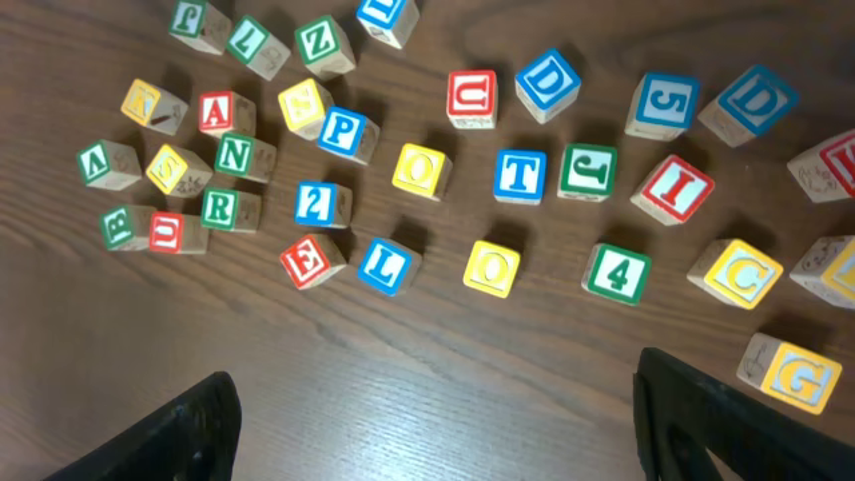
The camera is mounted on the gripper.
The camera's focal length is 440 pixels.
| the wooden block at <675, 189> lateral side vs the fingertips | right |
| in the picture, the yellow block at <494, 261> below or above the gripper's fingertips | above |
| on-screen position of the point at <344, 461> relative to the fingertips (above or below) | below |
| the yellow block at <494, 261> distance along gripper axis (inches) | 6.8 |
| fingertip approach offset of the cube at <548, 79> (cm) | 21.5 |
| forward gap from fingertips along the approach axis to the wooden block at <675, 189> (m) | 0.169 |
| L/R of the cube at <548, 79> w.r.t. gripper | right |
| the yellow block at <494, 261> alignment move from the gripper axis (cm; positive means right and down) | +4.4, +5.6 |
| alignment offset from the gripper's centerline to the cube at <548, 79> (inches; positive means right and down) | +3.0, -1.9 |
